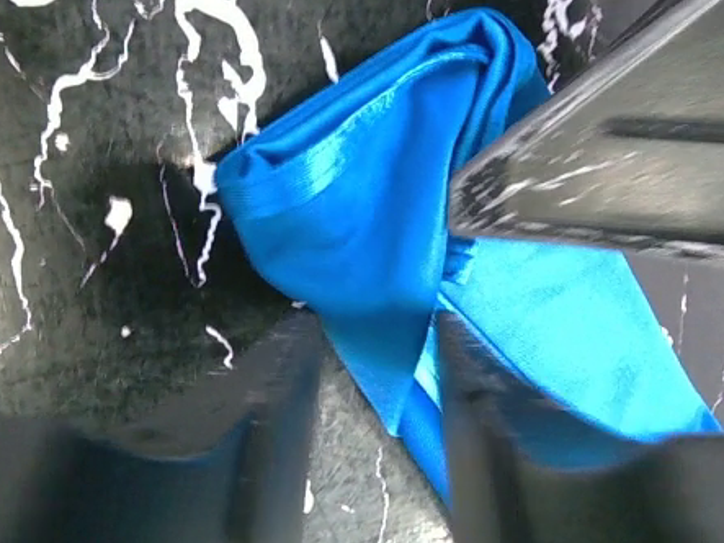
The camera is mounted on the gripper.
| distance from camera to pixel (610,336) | 19.1 cm |
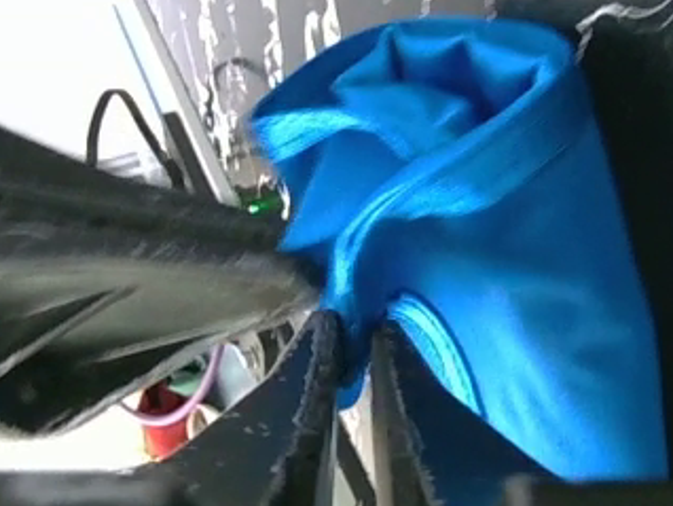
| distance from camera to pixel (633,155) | 13.4 cm |
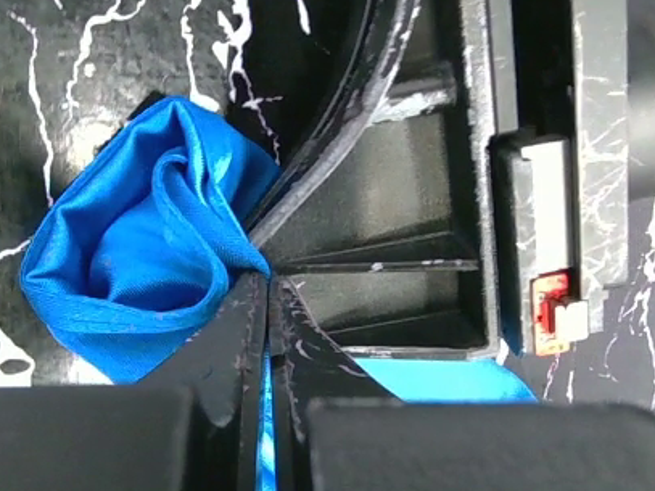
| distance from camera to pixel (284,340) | 10.2 cm |
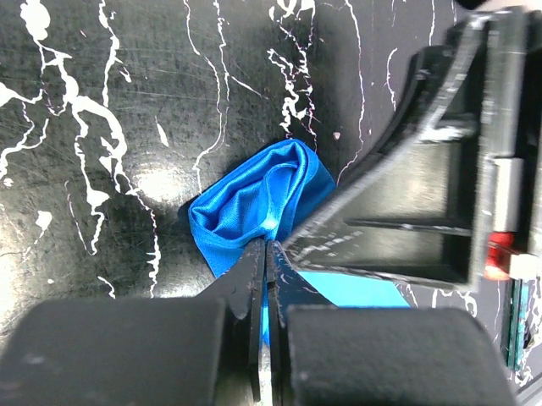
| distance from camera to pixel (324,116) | 19.3 cm |
